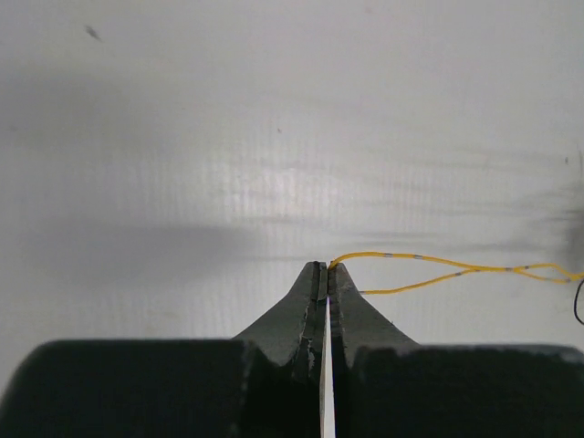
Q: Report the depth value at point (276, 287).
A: Around 21.3cm
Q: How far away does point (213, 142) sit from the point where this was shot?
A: Around 19.5cm
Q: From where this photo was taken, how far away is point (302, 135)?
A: Around 20.7cm
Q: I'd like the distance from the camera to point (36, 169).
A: Around 17.6cm
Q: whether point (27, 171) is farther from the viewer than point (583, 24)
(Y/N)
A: N
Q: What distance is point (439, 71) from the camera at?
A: Around 22.7cm
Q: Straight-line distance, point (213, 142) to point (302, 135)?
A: Around 4.5cm
